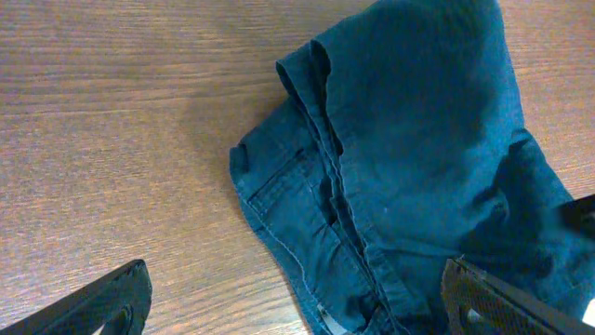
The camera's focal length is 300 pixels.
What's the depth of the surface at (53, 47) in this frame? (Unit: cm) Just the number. 19.7
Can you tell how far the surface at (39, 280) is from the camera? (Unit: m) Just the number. 0.185
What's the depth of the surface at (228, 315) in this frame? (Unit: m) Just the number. 0.215
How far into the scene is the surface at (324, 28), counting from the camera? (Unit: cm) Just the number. 25.6
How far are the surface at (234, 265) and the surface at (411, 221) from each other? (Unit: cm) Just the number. 14.3
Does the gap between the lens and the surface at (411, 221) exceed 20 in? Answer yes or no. no
